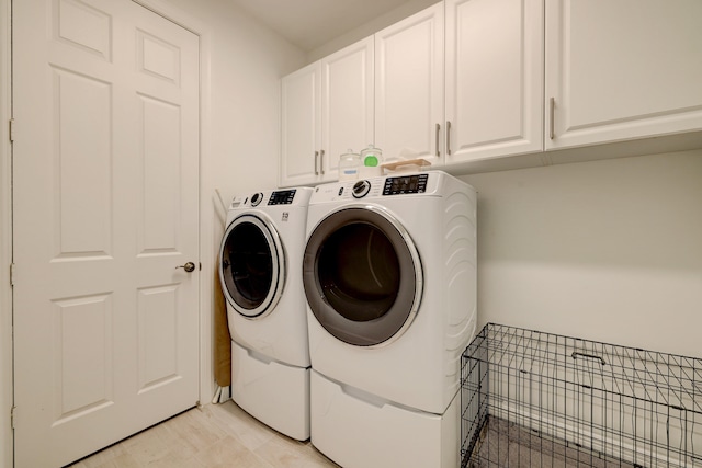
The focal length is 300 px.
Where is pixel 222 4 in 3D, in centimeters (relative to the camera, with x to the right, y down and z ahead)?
(-85, -150, 193)

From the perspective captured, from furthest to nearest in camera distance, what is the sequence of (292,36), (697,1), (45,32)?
1. (292,36)
2. (45,32)
3. (697,1)

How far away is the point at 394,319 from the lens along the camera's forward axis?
114cm

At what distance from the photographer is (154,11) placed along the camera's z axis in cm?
163

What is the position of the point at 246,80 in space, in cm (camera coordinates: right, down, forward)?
(-74, -108, 207)

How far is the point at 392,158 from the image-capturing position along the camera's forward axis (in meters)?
1.64

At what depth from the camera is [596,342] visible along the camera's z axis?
4.55ft

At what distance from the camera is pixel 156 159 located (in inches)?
64.9

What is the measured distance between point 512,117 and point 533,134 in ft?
0.38

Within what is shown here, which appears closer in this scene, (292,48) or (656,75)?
(656,75)

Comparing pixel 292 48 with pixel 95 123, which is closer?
pixel 95 123

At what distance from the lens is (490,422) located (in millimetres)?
1634

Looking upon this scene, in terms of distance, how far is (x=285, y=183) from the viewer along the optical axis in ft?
7.27

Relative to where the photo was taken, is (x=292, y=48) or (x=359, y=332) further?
(x=292, y=48)

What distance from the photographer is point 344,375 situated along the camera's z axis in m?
1.31

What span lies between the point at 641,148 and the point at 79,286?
2557 millimetres

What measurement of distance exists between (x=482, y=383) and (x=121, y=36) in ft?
8.56

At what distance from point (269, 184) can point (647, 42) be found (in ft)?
6.77

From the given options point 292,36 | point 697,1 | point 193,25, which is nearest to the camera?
point 697,1

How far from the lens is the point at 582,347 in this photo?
56.6 inches

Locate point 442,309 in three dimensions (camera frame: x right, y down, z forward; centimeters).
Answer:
(34, 28, 110)

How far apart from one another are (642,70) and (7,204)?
2.50 meters

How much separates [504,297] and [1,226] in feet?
7.73
